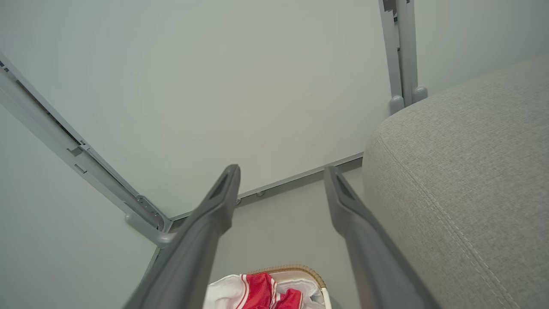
### Quick one: depth of the surface at (288, 157)? Report lengths in m. Round it.
about 0.75 meters

### is the surface at (351, 296) further away than 0.3 meters from cam
yep

### Checking: how far is the surface at (223, 268) from my camera right now? Report lengths in m. Round it.
about 0.69 meters

### What distance separates the surface at (288, 157) from the surface at (217, 200)? Report lengths in m. Round it.
about 0.67 meters

